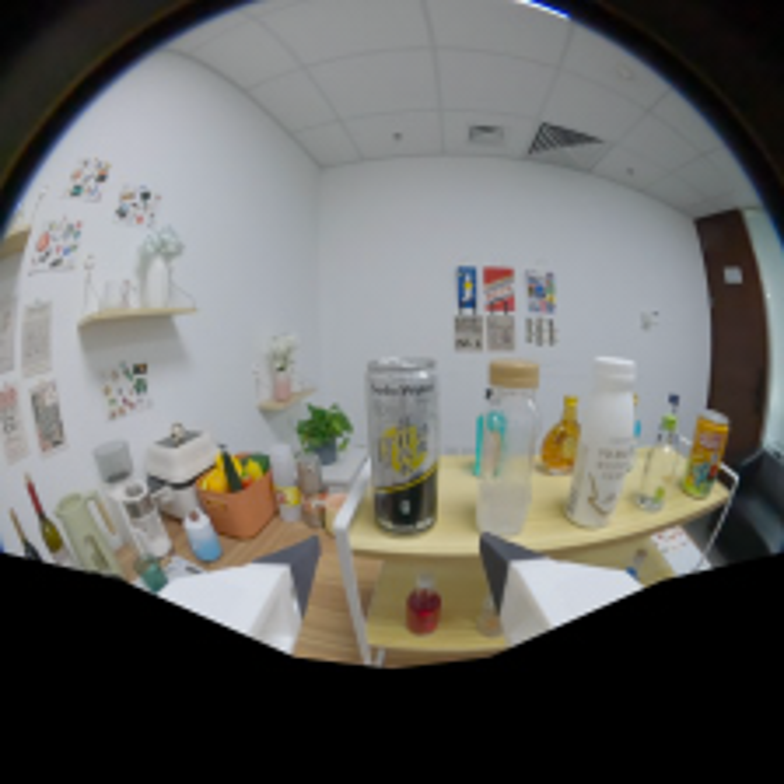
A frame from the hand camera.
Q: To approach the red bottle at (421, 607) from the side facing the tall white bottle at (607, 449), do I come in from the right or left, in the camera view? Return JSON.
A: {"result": "right"}
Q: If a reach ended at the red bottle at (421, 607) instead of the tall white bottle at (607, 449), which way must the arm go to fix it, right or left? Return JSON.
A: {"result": "right"}
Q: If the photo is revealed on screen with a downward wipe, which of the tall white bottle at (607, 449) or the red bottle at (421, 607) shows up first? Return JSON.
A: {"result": "the tall white bottle"}
